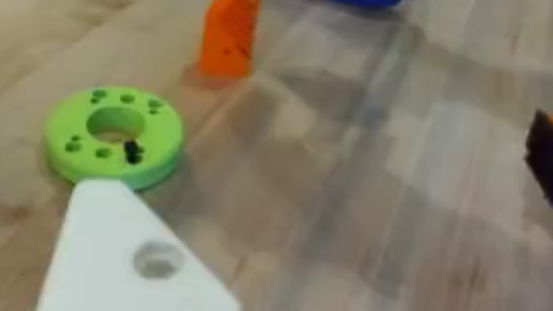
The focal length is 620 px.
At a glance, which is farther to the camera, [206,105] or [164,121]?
[206,105]

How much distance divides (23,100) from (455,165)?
31.4cm

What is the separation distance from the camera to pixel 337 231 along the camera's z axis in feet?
1.29

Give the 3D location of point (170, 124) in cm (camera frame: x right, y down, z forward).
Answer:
(-7.0, -2.0, 40.9)

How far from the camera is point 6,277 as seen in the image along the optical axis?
0.32 metres

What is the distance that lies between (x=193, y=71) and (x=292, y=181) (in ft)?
0.45

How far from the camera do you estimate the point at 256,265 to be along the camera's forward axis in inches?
14.23

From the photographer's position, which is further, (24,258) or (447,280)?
(447,280)

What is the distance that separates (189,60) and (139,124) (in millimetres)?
109

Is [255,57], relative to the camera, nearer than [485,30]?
Yes

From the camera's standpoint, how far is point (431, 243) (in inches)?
15.80

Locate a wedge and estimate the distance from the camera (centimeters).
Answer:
[230, 19], 46.6 centimeters

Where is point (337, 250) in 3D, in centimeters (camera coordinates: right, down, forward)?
(3.6, 5.6, 38.1)

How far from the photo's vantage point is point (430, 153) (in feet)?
1.54

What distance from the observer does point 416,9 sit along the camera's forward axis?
649 millimetres

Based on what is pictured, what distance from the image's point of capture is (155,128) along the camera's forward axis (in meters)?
0.40

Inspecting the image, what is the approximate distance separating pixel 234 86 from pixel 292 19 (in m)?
0.13

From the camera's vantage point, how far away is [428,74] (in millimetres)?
554
